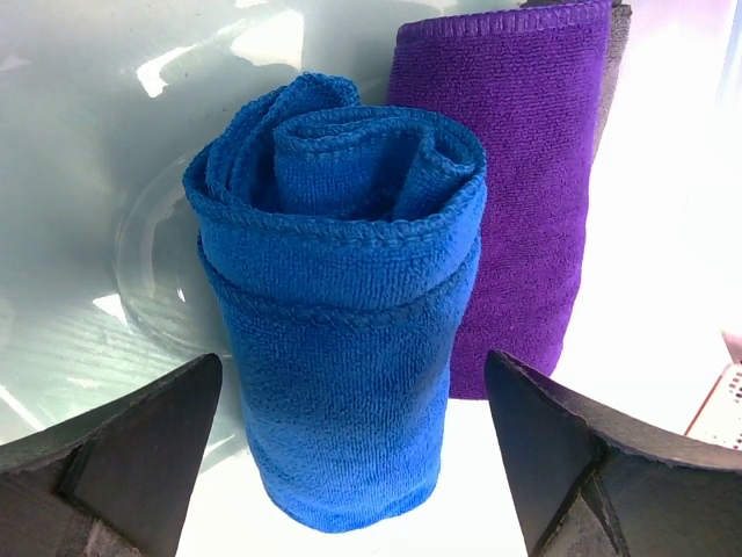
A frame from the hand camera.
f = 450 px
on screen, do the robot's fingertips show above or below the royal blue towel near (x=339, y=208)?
In the frame, the robot's fingertips are below the royal blue towel near (x=339, y=208).

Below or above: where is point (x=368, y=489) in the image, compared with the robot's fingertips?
Point (x=368, y=489) appears below the robot's fingertips in the image.

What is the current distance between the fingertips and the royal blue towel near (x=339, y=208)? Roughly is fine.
That's about 5 cm.

